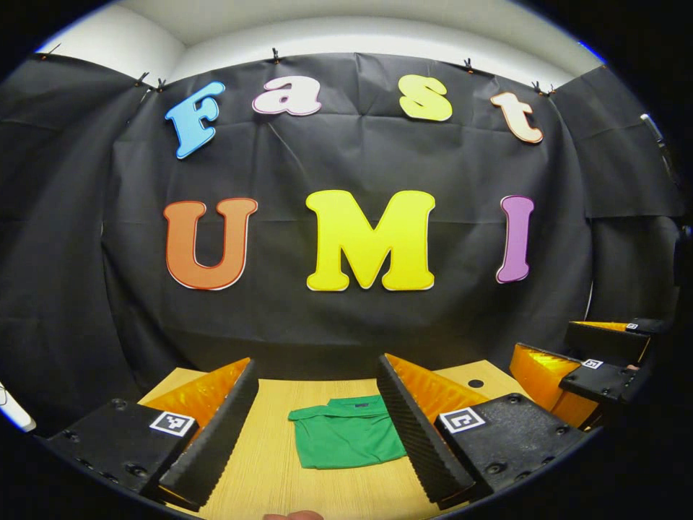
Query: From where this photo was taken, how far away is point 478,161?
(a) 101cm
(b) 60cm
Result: b
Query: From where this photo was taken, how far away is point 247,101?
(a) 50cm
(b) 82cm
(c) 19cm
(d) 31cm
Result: a
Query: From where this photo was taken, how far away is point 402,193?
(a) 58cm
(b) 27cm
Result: a
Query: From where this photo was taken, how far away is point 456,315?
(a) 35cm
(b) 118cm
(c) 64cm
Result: c
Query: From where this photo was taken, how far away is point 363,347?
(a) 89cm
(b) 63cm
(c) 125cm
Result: b
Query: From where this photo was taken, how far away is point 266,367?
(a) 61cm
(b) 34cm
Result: a
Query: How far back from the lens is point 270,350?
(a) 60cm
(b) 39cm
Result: a
